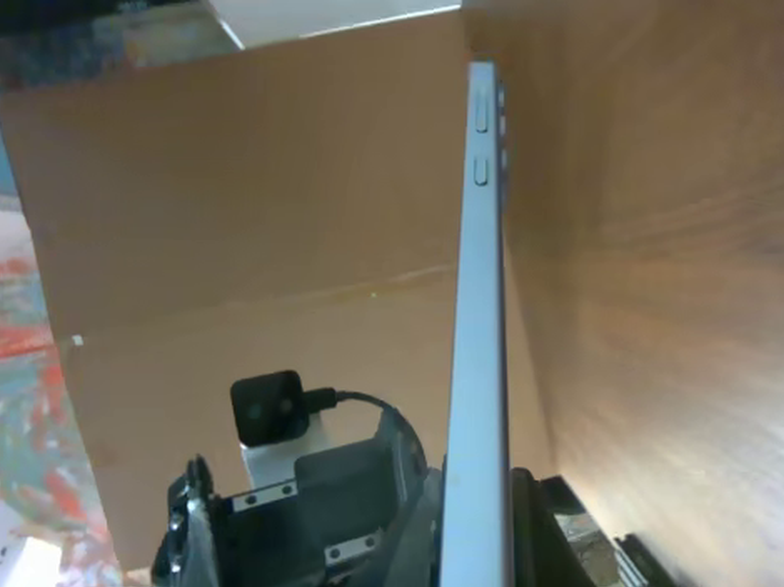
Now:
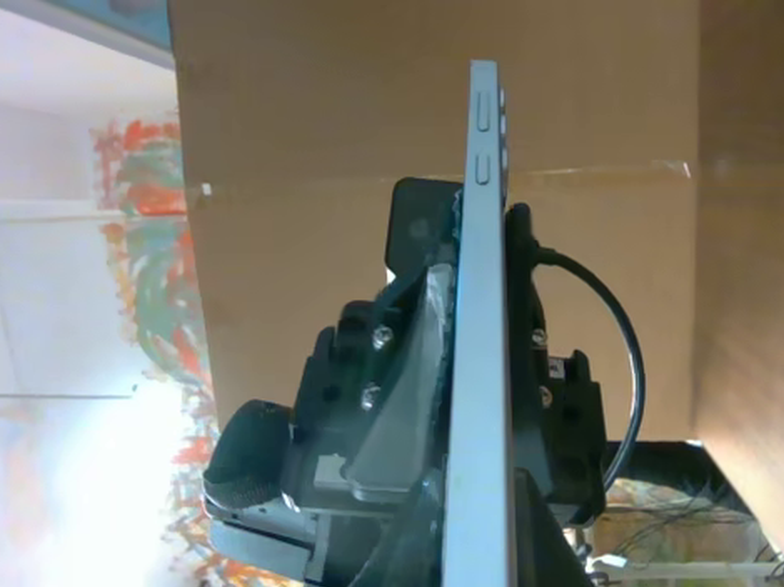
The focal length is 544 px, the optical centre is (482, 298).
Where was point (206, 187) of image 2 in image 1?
[76, 339]
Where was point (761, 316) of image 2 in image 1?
[568, 369]
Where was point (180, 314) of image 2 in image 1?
[52, 456]
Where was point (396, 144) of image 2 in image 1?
[256, 272]
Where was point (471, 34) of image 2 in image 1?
[307, 174]
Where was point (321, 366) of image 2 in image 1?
moved
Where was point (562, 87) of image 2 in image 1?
[391, 206]
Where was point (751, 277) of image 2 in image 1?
[557, 340]
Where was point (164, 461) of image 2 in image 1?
out of view
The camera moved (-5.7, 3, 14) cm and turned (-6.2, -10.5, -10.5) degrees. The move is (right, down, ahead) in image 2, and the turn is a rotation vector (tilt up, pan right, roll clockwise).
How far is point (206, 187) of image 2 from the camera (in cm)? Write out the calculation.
Same point in image 1: (76, 339)
Lens distortion: small
Without the rotation = (76, 339) rotated by (6.2, 10.5, 10.5) degrees = (217, 220)
Shift in y = 220 - 187 = 33 px
Pixels from centre = 220 - 298 = -78 px
Depth = (focal length · move down - pixels from centre · move ahead) / shift = (544 · 3 - (-78) · 14) / 33 = (1632 - (-1092)) / 33 = 2724 / 33 = 82.5 cm
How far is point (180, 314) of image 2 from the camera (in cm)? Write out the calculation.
Same point in image 1: (52, 456)
Lens distortion: small
Without the rotation = (52, 456) rotated by (6.2, 10.5, 10.5) degrees = (187, 318)
Shift in x = 187 - 180 = 7 px, too small to triangulate
Depth by eye ≈ 255.9 cm
